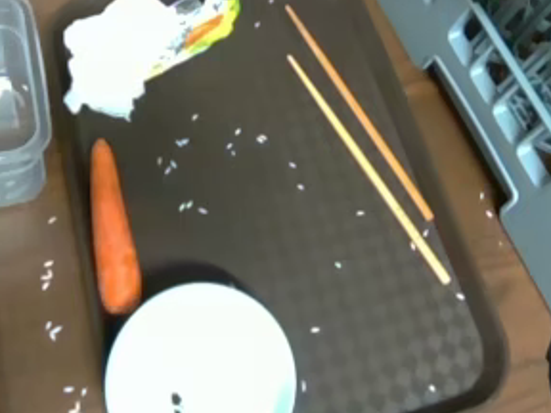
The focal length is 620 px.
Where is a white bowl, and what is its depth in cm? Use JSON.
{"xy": [201, 369], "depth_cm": 42.3}
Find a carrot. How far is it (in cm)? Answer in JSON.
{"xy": [115, 260], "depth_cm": 43.2}
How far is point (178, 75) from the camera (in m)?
0.541
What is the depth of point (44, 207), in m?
0.468
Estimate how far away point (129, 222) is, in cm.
47.1
